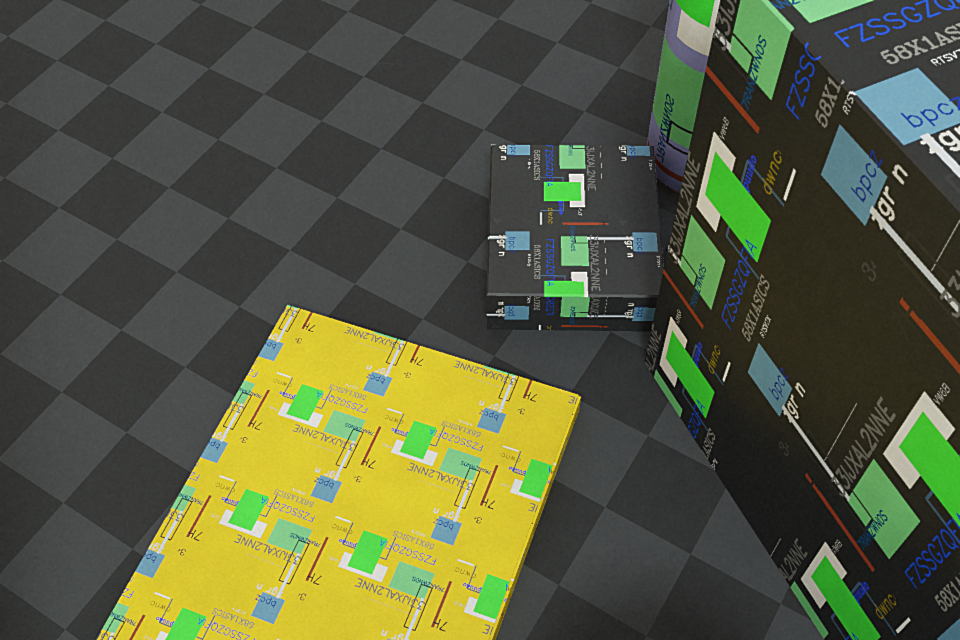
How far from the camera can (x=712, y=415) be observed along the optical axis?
16.07 inches

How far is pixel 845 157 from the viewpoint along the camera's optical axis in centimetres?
26.8

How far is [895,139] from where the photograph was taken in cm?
24.8

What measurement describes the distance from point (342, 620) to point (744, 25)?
24.4cm

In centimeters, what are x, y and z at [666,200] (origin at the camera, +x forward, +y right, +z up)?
(50.7, 8.9, 5.7)

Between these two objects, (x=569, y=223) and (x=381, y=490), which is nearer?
(x=381, y=490)

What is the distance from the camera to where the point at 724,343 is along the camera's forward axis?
375 millimetres

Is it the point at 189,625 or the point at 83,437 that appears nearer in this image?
the point at 189,625

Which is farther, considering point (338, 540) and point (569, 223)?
point (569, 223)

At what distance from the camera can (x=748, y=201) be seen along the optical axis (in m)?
0.32

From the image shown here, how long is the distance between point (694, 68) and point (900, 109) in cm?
19.6

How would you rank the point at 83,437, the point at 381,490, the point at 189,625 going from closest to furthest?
the point at 189,625, the point at 381,490, the point at 83,437

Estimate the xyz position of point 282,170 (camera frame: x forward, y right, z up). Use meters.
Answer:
(0.522, -0.097, 0.073)

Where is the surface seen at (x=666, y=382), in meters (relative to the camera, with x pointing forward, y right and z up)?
(0.440, 0.077, -0.026)

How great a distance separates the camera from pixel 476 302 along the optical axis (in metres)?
0.48

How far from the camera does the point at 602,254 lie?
1.493 feet

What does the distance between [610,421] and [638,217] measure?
0.301 feet

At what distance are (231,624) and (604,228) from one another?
0.22 meters

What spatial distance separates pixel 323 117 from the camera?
54.1 cm

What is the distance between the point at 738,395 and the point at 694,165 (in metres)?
0.09

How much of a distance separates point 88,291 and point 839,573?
0.34 metres

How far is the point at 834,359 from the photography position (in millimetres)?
309

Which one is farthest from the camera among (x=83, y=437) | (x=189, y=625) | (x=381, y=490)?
(x=83, y=437)
